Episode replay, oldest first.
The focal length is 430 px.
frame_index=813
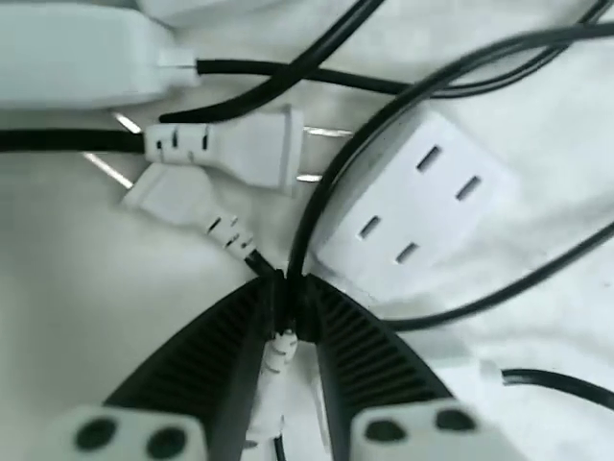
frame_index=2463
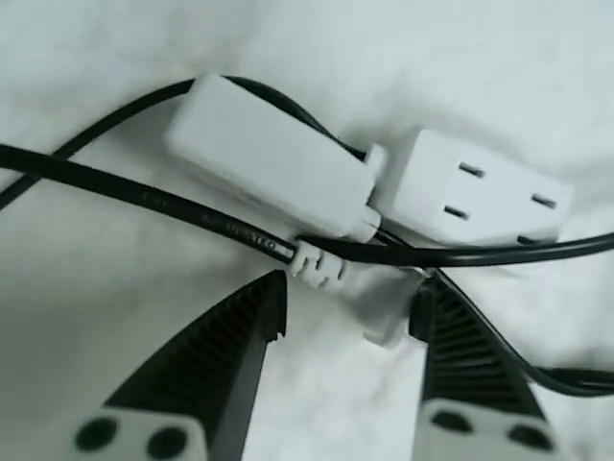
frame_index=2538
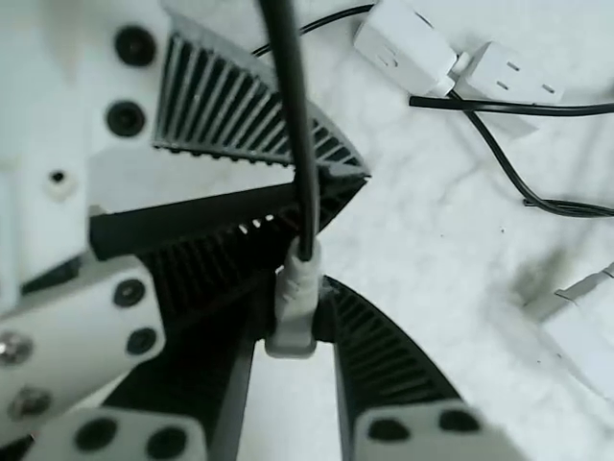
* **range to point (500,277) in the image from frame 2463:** 5.4 inches
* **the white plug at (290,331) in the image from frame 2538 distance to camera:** 4.8 inches
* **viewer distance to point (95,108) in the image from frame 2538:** 2.7 inches
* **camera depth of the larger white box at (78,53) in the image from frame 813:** 3.9 inches
